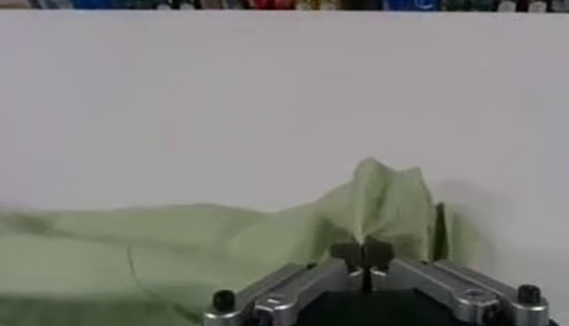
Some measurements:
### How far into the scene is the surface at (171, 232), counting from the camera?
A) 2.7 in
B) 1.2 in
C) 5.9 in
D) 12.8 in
D)

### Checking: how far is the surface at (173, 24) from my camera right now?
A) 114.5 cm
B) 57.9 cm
B)

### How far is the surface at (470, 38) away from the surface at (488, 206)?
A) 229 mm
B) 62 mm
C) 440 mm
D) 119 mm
A)

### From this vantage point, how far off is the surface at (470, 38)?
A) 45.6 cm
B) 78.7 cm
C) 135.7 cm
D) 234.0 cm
A)

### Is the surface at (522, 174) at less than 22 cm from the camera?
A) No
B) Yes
A)

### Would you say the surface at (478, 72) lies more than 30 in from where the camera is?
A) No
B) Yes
A)

